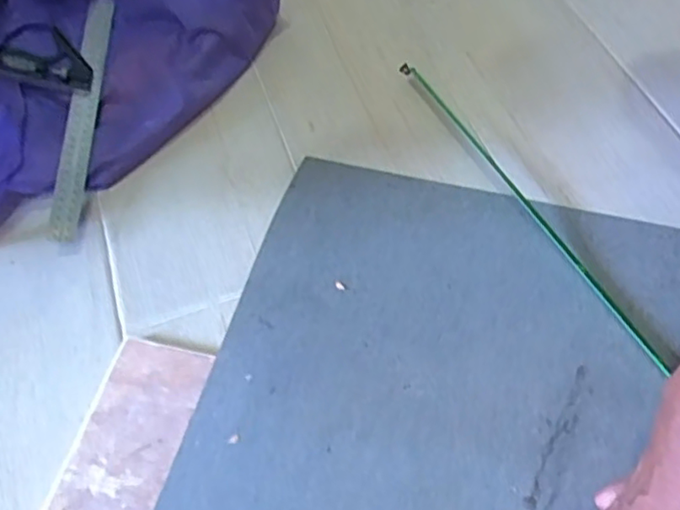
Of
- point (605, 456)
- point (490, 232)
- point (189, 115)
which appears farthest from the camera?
point (189, 115)

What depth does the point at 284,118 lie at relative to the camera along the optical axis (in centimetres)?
69.8

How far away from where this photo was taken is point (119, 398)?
53.0cm

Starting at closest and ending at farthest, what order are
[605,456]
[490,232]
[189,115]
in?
[605,456], [490,232], [189,115]

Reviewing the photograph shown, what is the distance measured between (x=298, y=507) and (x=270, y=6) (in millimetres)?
535

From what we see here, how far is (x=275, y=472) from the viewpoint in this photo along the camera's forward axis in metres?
0.484

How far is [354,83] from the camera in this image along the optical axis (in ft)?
2.407

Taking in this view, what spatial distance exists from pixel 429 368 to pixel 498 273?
4.44 inches

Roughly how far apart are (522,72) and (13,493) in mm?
651

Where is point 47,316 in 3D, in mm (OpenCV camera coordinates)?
(-265, 56, 582)

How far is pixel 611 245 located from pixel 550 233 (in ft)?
0.190

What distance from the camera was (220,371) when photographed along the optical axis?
0.533 metres

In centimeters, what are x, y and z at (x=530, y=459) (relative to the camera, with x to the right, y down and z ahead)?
(14.8, 15.9, 48.4)

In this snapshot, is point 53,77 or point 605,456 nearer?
point 605,456

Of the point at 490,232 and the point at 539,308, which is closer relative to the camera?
the point at 539,308

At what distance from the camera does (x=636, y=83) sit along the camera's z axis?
69.3 cm

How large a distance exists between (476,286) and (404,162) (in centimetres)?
17.3

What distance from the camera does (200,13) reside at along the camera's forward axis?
0.684 m

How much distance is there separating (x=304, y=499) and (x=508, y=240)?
0.295 m

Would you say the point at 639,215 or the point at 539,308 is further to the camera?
the point at 639,215

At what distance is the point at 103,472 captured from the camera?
500 millimetres

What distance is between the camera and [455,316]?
21.40 inches

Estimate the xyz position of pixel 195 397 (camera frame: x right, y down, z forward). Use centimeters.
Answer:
(-12.0, 11.8, 52.8)
